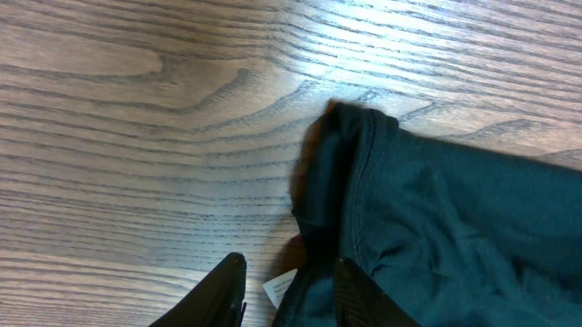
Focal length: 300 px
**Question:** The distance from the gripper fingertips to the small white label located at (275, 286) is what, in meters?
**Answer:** It measures 0.100 meters.

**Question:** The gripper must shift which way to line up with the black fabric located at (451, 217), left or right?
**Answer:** Right, that's it.

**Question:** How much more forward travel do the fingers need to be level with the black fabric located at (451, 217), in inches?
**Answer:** It's 2.4 inches.

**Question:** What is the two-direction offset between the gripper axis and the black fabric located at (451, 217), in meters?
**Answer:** It's 0.089 meters right and 0.026 meters down.

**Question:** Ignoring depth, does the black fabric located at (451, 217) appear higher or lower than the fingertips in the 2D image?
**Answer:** In the 2D image, the black fabric located at (451, 217) appears higher than the fingertips.

